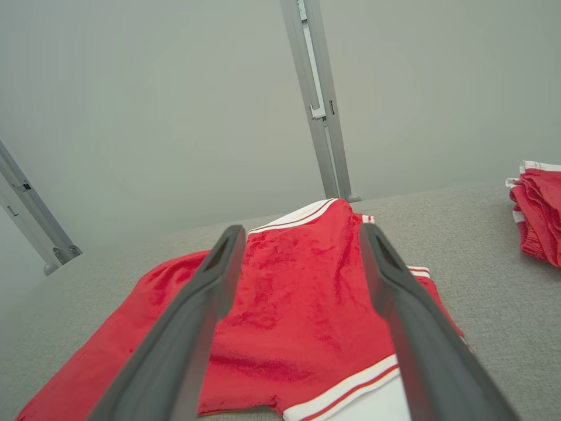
Prompt: Along the viewing direction, how far away is the spot at pixel 168,140? Report lengths in mm. No need to be exact. Say it as you would aloud.
Response: eight hundred seventeen millimetres

Prompt: Along the viewing direction, how far away is the spot at pixel 473,96? Report lengths in mm. No need to be exact. Say it as you would aloud.
Response: six hundred twenty-eight millimetres

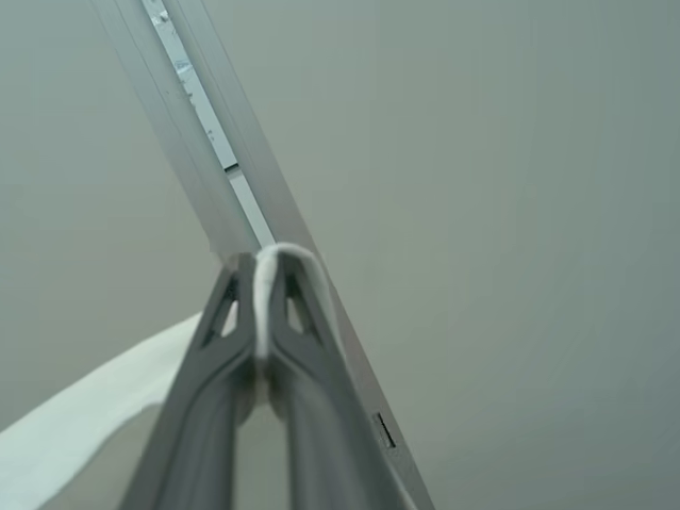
Prompt: Along the viewing direction, how far away is the spot at pixel 500,441? Report lengths in mm. No need to be exact. Say it as you would aloud.
Response: four hundred seventy-six millimetres

Prompt: Along the viewing direction, how far away is the spot at pixel 562,507? Report lengths in mm. No need to be exact. Say it as you would aloud.
Response: four hundred eighty-six millimetres

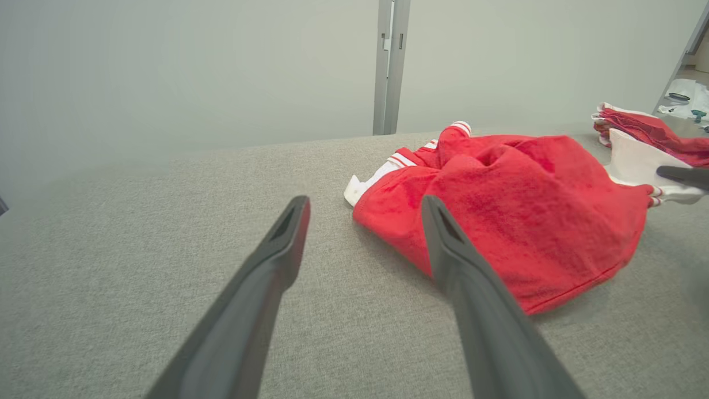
Prompt: Along the viewing direction, how far away is the spot at pixel 302,221? Report lengths in mm. No need to be exact. Say it as you would aloud.
Response: ninety-four millimetres

Prompt: Along the viewing direction, how far away is the spot at pixel 57,332? Report lengths in mm. No need to be exact. Say it as you would aloud.
Response: one hundred eighty-five millimetres

